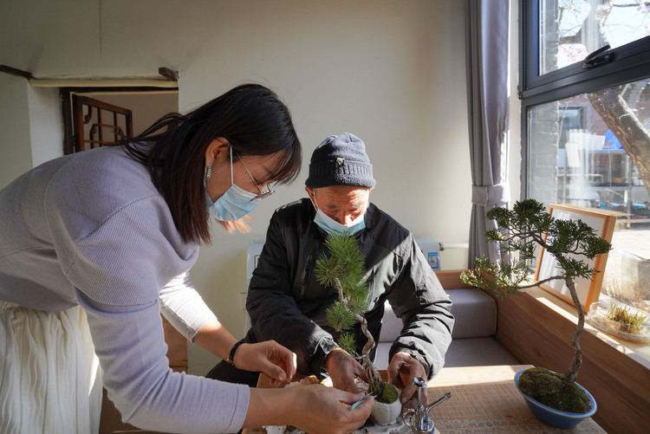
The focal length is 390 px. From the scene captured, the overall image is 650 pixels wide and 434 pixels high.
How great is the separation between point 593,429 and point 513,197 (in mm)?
1926

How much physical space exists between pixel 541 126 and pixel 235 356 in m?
2.26

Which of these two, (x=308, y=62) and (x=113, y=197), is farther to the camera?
(x=308, y=62)

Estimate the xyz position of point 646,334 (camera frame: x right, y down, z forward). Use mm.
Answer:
(1090, 399, 1326)

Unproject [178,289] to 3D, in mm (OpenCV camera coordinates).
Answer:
(-487, 243, 1306)

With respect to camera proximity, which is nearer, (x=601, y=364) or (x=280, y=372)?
(x=280, y=372)

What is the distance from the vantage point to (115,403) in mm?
755

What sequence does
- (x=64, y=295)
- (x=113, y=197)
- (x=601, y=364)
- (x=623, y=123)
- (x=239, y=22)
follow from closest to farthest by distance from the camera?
(x=113, y=197) → (x=64, y=295) → (x=601, y=364) → (x=623, y=123) → (x=239, y=22)

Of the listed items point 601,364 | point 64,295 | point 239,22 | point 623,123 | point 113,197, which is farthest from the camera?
point 239,22

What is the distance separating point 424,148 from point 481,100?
0.49 metres

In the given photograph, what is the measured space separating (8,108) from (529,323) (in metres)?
3.70

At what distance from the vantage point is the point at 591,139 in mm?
2025

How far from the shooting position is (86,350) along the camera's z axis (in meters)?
1.21

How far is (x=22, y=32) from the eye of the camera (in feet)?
9.06

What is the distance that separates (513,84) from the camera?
8.45 ft

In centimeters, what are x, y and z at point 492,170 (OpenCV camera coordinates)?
(102, -28, 238)

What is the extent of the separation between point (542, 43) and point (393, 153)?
43.5 inches

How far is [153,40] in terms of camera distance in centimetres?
271

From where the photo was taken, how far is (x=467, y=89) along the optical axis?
2.56m

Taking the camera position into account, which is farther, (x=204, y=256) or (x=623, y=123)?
(x=204, y=256)

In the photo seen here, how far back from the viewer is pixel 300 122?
272cm

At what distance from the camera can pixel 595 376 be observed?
1430 millimetres

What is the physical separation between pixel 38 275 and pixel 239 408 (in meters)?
0.58
